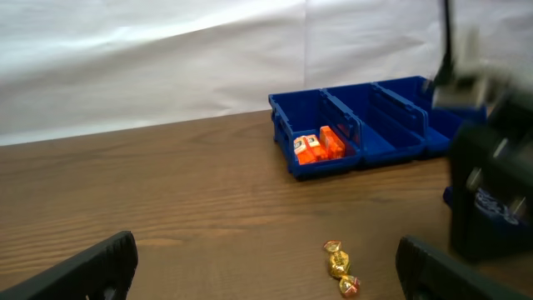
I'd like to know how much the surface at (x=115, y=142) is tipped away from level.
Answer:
0 deg
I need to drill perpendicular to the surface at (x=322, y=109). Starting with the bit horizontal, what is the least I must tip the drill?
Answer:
1 deg
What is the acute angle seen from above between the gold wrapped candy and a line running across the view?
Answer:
80 deg
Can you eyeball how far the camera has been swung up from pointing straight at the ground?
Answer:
58 deg
